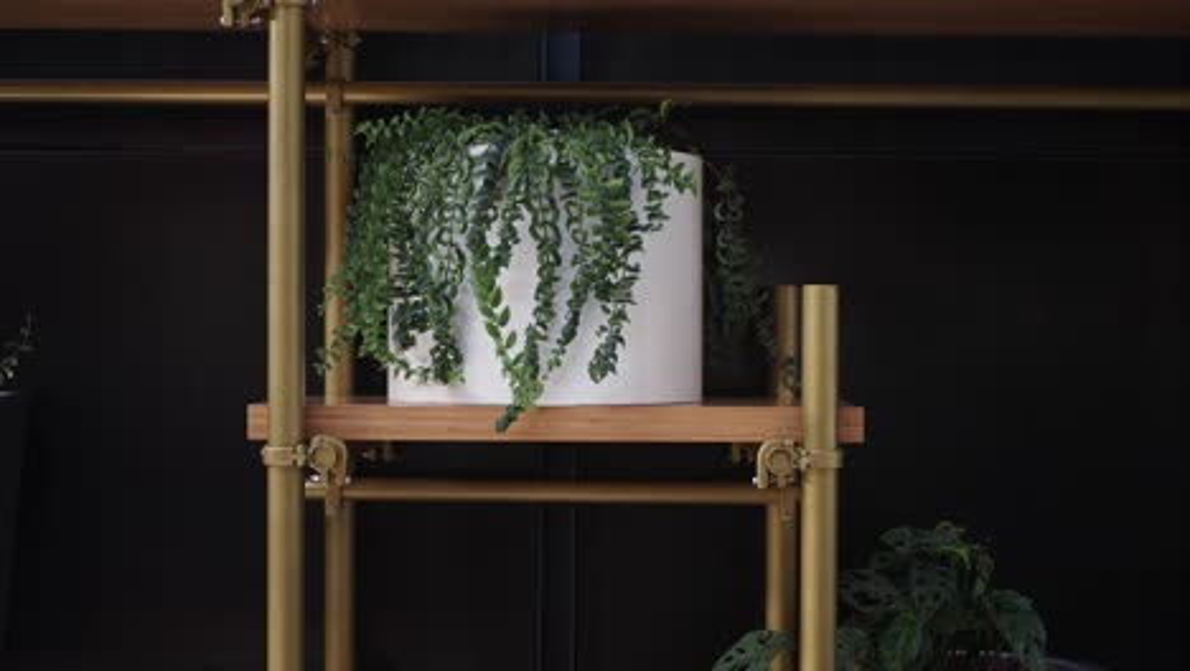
Operator: depth of the gold metal pipe near (555, 494)
[m]
Robot: ~2.48 m
Operator: How far are the gold metal pipe near (555, 494) and the white ceramic pot near (647, 331) from each other? [m]
Robot: ~0.34 m
Operator: Say which is more distant from the camera: the potted plant near (525, 260) or the surface at (469, 540).
Robot: the surface at (469, 540)
Operator: Has the white ceramic pot got more than 3.7 m of space between it and the camera? Return a boolean.
Robot: false
Operator: Say the depth of the surface at (209, 390). [m]
Robot: ~2.74 m
Operator: The potted plant near (525, 260) to the surface at (906, 67), how far? [m]
Robot: ~0.75 m
Operator: Along the viewing direction, how far away is the surface at (906, 67)? [m]
Robot: ~2.72 m
Operator: Can you measure the surface at (128, 303) to the surface at (469, 540)? [m]
Robot: ~0.53 m
